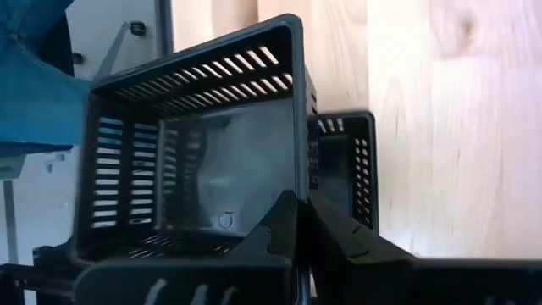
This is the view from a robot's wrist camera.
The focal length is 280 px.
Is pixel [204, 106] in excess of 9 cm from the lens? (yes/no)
yes
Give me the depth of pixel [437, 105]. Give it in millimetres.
Pixel [437, 105] sits about 216 mm away.
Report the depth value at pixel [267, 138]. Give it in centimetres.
It's 17.3 cm away.
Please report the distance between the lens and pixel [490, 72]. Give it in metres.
0.205 m, roughly.
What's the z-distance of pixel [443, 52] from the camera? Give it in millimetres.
Roughly 213 mm from the viewpoint.
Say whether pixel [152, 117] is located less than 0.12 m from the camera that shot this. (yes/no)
no
